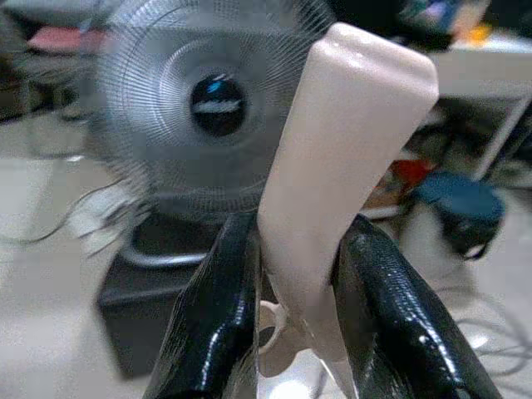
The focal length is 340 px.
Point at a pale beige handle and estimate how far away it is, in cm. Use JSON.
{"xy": [346, 141], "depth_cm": 6.6}
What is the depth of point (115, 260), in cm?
70.0
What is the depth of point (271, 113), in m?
0.60
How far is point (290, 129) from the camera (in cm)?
7.2
